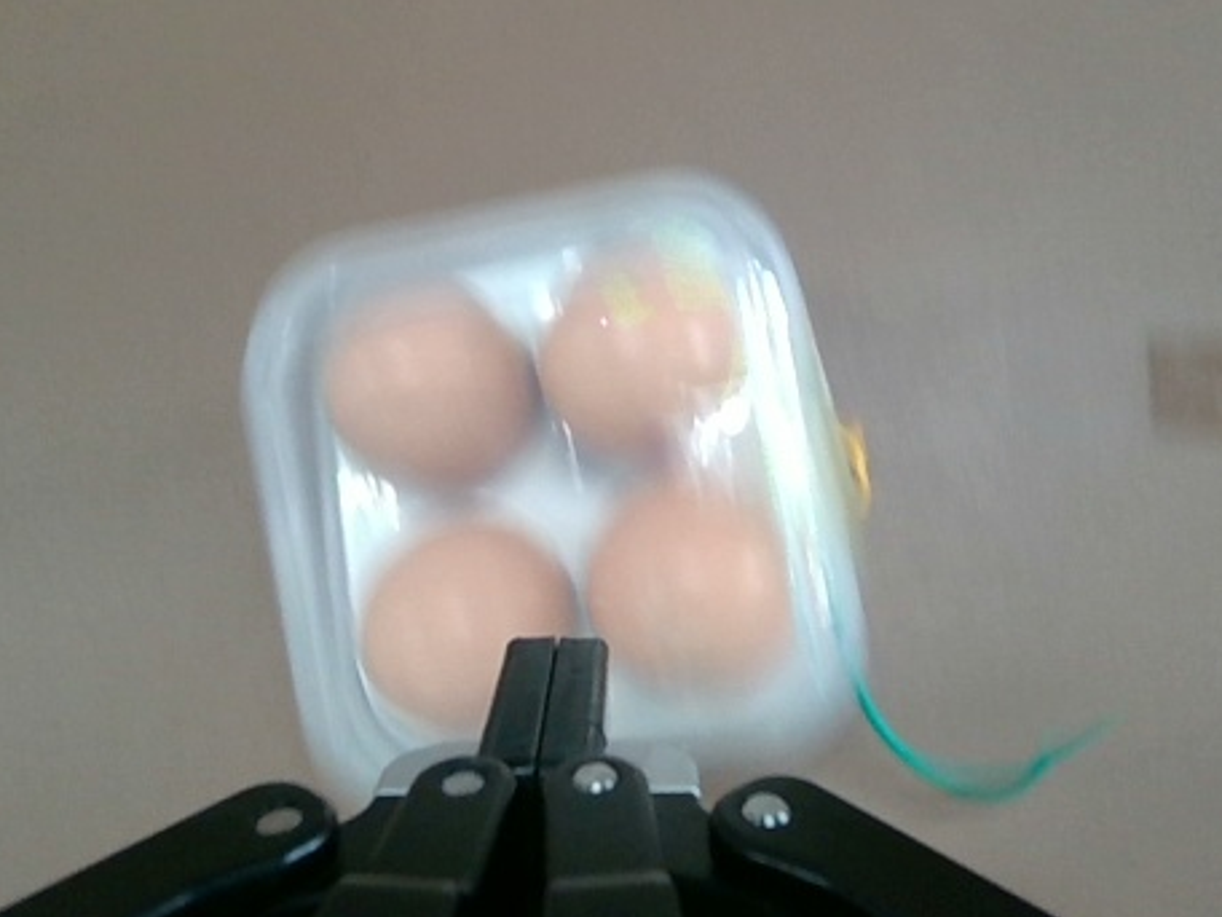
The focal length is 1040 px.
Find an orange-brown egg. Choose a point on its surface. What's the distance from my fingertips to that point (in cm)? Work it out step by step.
Where the fingertips would meet: at (556, 699), depth ≈ 16.4 cm
Orange-brown egg: at (687, 591), depth ≈ 18.4 cm
Ahead = object depth - fingertip depth = 18.4 - 16.4 = 2.0 cm
Right of the fingertips ≈ 2.2 cm
Down from the fingertips ≈ -1.2 cm
Straight-line distance = √(ahead² + right² + down²) = √(2.0² + 2.2² + (-1.2)²) = 3.2 cm
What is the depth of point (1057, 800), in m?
0.213
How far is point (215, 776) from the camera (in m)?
0.231
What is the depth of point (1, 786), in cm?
23.5
